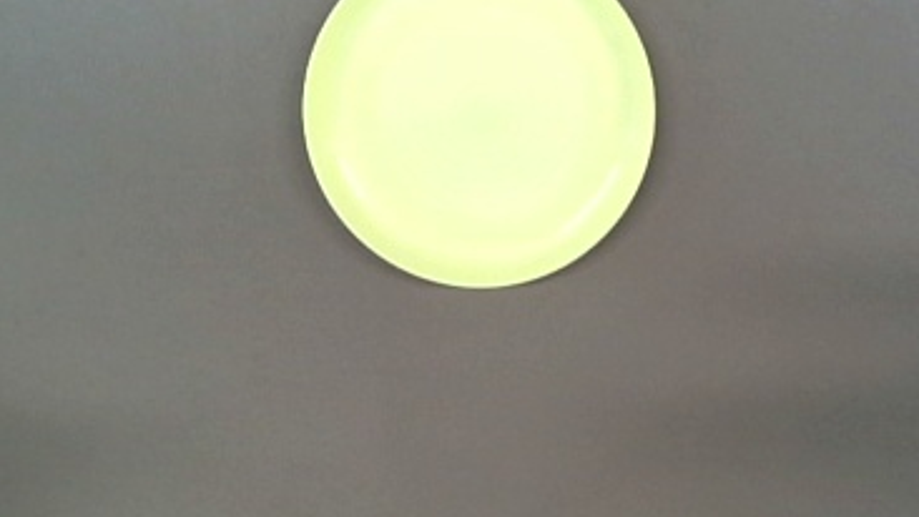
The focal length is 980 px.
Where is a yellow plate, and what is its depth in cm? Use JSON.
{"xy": [478, 111], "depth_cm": 52.4}
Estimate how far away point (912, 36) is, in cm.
52.4
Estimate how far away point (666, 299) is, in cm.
55.5
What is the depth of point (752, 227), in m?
0.547
